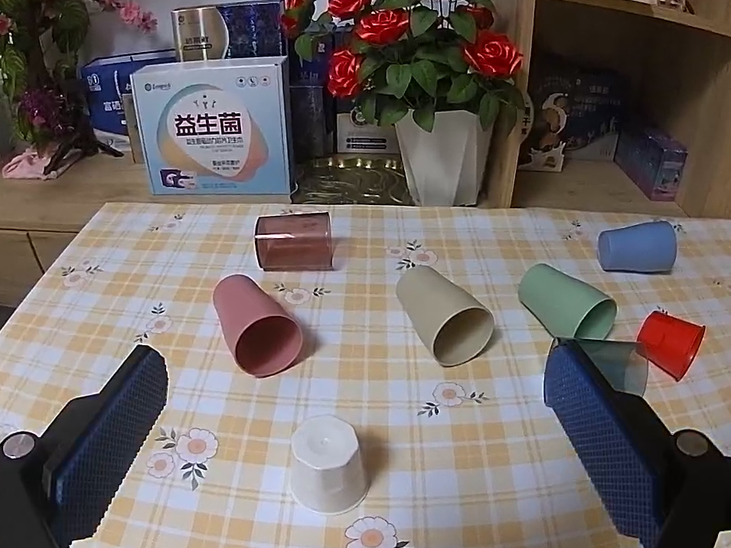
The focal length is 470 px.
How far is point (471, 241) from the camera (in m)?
0.66
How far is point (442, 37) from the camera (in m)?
0.59
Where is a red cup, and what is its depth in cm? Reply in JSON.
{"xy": [669, 339], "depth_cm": 40.4}
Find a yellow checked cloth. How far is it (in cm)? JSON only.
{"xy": [481, 523], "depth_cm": 30.3}
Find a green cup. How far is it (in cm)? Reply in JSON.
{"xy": [571, 308], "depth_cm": 43.8}
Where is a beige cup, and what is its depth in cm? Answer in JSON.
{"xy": [431, 295], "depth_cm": 46.5}
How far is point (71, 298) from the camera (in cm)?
53.2
